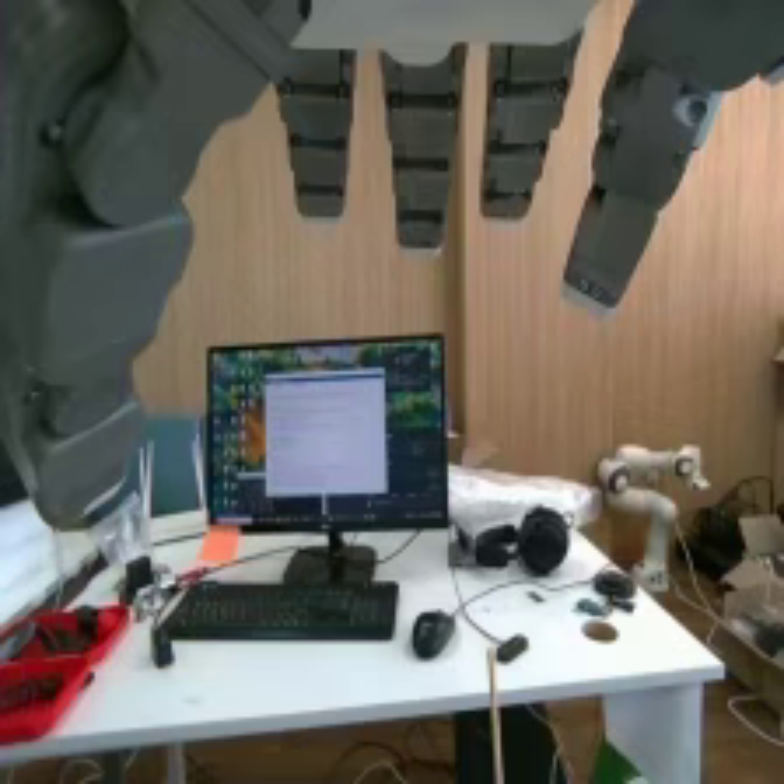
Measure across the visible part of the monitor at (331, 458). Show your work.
Real size ≈ 54.2 cm
Edges: (208, 458), (446, 458)
Apparent size = 446 − 208 = 238 px
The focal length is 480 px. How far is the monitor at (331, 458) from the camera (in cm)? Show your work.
Distance from the camera = focal length × real size ÷ apparent size = 480 × 54.2 ÷ 238 = 109.3 cm
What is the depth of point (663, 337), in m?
2.850
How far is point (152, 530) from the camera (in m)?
1.343
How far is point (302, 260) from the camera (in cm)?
275.5
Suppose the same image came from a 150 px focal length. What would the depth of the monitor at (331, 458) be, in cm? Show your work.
Distance from the camera = focal length × real size ÷ apparent size = 150 × 54.2 ÷ 238 = 34.2 cm
